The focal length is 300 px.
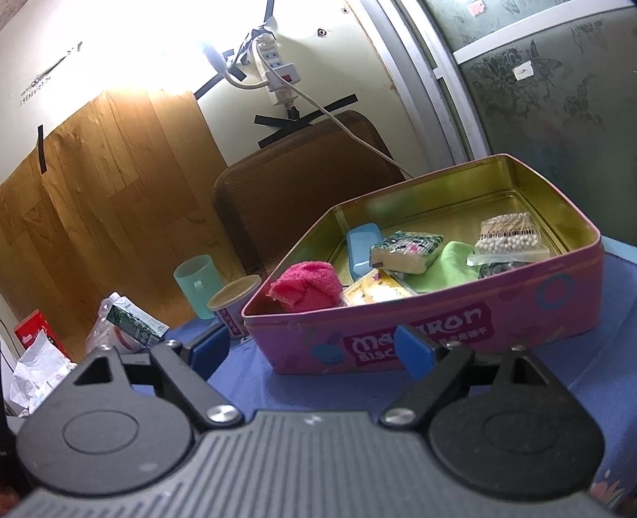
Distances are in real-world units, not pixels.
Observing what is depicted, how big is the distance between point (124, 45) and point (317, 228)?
61.0cm

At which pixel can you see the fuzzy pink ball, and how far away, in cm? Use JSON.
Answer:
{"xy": [304, 286], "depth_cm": 28.3}

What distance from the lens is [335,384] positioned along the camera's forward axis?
22.8 centimetres

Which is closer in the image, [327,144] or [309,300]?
[309,300]

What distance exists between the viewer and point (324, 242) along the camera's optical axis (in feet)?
1.467

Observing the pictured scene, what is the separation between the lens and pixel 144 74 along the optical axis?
0.466 m

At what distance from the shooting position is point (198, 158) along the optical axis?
540 millimetres

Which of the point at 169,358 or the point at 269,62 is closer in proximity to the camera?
the point at 169,358

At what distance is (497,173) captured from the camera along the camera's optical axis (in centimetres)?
37.3

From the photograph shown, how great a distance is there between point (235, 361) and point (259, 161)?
1.246 ft

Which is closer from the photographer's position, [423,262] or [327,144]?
[423,262]

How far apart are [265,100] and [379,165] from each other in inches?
10.53

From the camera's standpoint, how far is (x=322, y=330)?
0.217m

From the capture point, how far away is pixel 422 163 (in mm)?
640

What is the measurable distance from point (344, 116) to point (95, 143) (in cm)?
53.7

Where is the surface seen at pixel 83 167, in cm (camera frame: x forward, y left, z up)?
(48.2, 51.1, 19.9)

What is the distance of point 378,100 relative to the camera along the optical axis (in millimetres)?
586

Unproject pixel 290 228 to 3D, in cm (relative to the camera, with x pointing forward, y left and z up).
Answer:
(57.1, 5.4, 5.9)
